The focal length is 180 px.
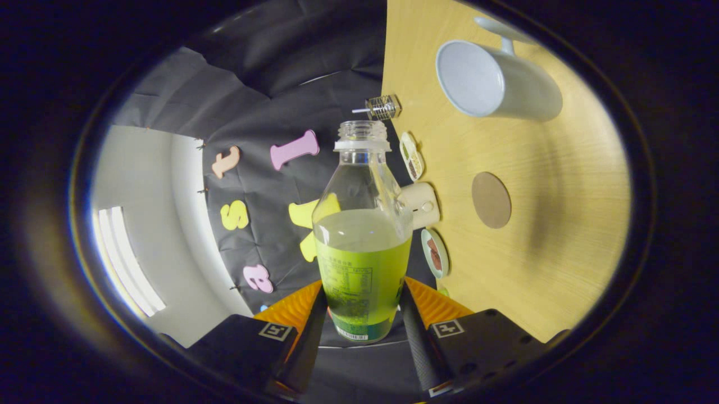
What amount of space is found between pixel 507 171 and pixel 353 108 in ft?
2.527

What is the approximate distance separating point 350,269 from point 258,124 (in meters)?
1.083

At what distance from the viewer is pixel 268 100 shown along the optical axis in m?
0.749

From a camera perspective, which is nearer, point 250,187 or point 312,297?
point 312,297

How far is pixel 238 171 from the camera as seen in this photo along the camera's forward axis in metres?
0.836

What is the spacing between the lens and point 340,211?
88 millimetres

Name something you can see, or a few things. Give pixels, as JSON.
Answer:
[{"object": "coaster", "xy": [491, 200]}, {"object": "cup", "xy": [494, 81]}, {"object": "bench", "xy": [561, 224]}]

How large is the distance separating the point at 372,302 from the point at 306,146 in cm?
85.4

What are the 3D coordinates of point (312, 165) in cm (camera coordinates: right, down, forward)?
(-24.4, -21.4, 80.8)

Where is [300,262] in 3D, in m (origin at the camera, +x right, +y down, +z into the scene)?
(-0.333, 0.344, 0.861)

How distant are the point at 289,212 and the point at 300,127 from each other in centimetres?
49.1

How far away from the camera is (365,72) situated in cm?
69.3

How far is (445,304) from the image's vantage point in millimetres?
82

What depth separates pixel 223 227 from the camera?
0.879 m

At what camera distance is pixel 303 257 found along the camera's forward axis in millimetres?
858

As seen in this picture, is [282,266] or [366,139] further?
[282,266]

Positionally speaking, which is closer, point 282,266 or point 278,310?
point 278,310

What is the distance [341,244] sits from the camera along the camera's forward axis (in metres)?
0.085
